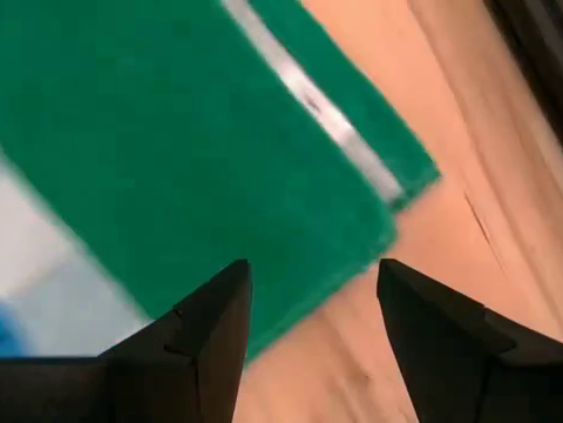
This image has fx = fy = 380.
depth of pixel [232, 378]
1) 15.0 cm 2) 8.0 cm 3) 27.9 cm 4) 52.1 cm
Answer: 2
From this vantage point, how far off is pixel [196, 262]?
1) 26.9 cm 2) 16.8 cm
Answer: 2
i need the depth for pixel [256, 169]
1) 33.0 cm 2) 16.9 cm
Answer: 2
I need the actual distance from pixel [232, 378] to pixel [256, 169], not the on-screen one.
1) 10.4 cm 2) 7.1 cm
Answer: 1
